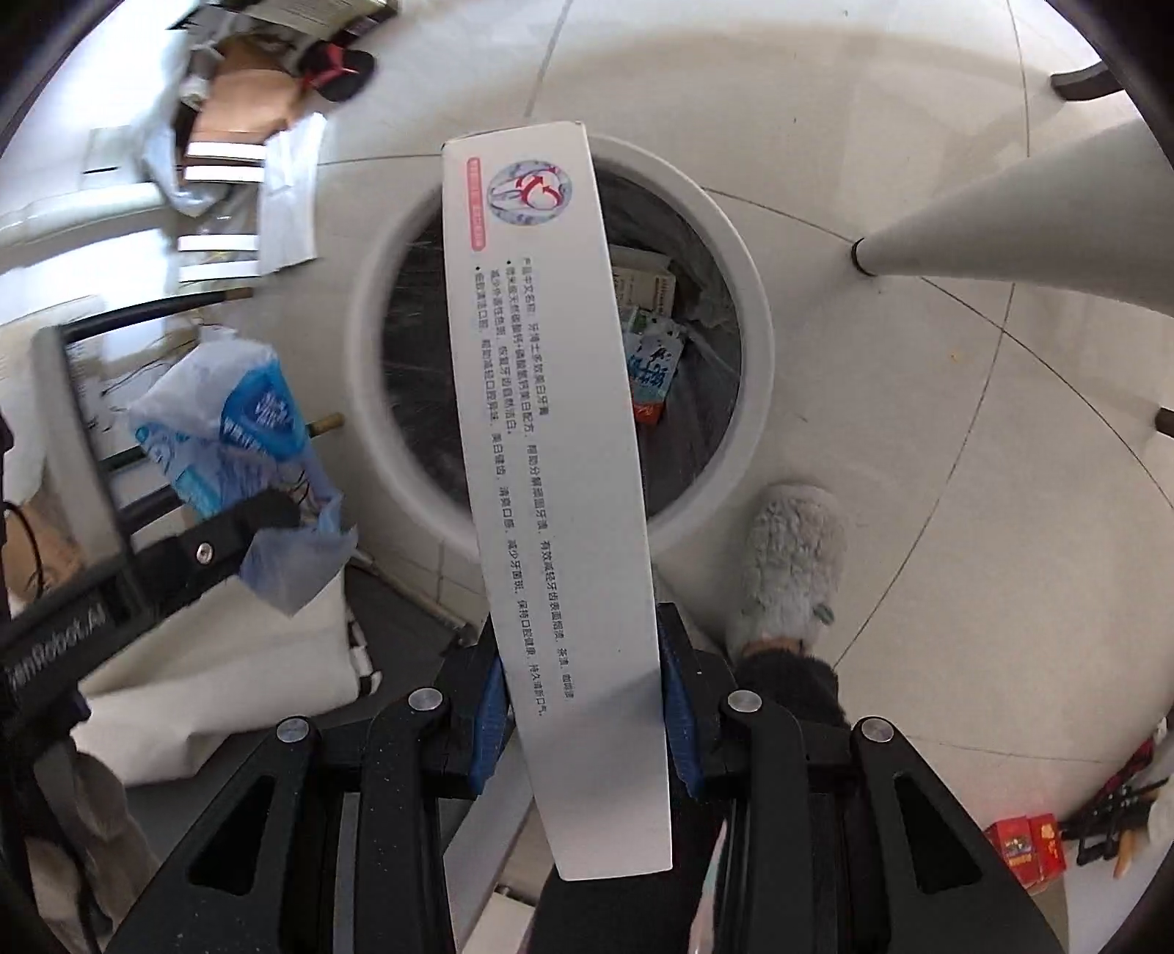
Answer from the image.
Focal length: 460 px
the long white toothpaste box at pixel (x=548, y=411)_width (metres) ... 0.041
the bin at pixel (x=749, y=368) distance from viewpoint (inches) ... 7.8
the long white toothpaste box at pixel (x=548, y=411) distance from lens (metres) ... 0.105
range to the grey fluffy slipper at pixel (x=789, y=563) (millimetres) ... 424
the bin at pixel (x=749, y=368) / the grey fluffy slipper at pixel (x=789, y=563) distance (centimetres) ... 29.1
